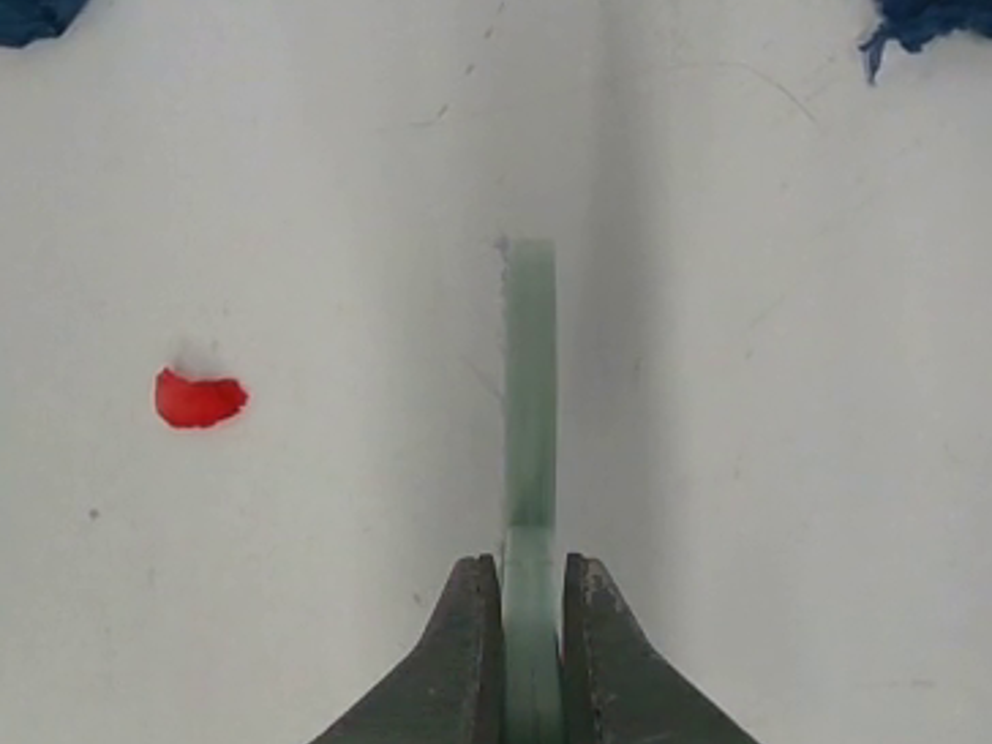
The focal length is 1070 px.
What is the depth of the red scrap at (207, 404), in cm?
40.8
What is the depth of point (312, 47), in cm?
42.3
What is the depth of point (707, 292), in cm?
37.9
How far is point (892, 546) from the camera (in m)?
0.358
